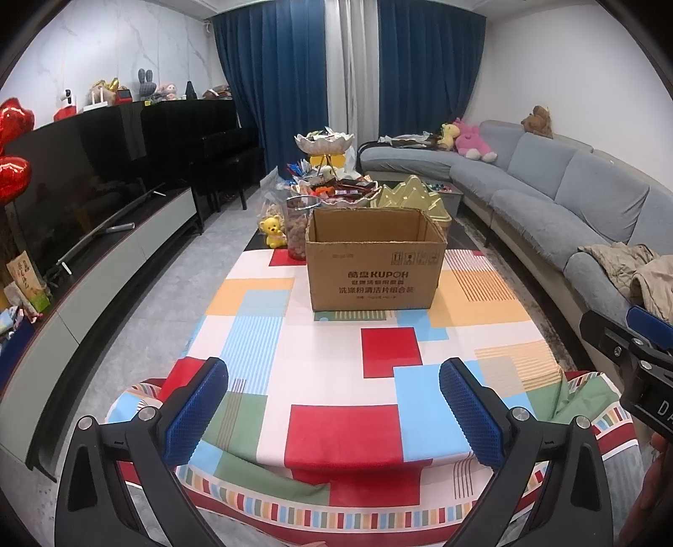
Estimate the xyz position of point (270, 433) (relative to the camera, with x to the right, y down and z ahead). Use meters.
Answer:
(-0.086, 0.200, 0.304)

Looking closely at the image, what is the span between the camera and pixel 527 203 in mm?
1005

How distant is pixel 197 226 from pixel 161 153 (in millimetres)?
664

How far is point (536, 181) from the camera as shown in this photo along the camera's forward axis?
1402 millimetres

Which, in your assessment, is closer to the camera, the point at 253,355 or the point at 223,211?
the point at 253,355

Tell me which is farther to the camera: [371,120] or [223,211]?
[371,120]

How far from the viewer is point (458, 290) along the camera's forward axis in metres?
0.529

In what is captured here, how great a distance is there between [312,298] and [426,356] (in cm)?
22.6

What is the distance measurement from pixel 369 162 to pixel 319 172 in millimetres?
1054

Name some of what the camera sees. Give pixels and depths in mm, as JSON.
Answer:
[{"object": "open cardboard box", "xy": [374, 263], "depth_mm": 419}]

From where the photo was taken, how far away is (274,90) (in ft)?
6.955

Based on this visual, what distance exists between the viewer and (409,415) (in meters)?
0.317

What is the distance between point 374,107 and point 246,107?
1.416 meters

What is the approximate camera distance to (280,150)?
99.59 inches

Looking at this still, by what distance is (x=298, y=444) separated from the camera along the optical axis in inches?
11.50

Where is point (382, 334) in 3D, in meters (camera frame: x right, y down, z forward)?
(0.086, 0.084, 0.444)

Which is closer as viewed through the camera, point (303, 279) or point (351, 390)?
point (351, 390)

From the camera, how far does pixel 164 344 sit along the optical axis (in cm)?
94.2
